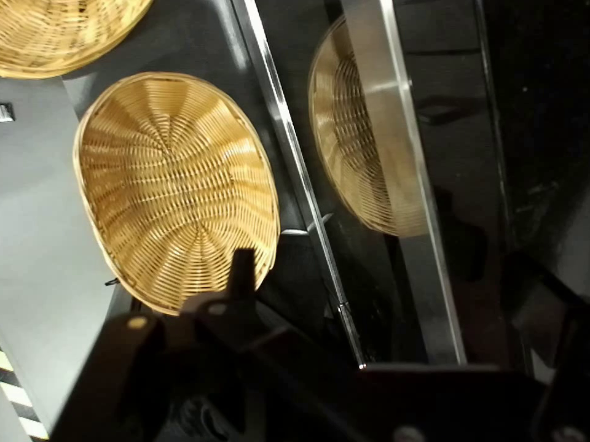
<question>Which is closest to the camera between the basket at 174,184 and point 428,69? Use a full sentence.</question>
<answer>Depth-wise, of the basket at 174,184 and point 428,69, the nearer is point 428,69.</answer>
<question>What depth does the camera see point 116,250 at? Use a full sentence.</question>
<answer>Point 116,250 appears at a camera distance of 0.412 m.</answer>
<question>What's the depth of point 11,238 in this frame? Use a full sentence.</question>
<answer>From the viewpoint of this photo, point 11,238 is 1.320 m away.</answer>
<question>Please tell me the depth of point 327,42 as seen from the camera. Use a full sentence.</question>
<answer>In camera coordinates, point 327,42 has a depth of 0.393 m.</answer>
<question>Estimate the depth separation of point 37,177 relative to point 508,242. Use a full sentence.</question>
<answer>Taking point 508,242 as the reference, point 37,177 is farther away by 1.120 m.</answer>
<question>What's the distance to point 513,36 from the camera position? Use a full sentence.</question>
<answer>Point 513,36 lies at roughly 0.141 m from the camera.</answer>
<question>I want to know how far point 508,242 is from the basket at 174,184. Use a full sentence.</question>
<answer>Going straight from point 508,242 to the basket at 174,184 covers 0.346 m.</answer>
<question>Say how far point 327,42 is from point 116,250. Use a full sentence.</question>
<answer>Point 116,250 lies at a distance from point 327,42 of about 0.265 m.</answer>
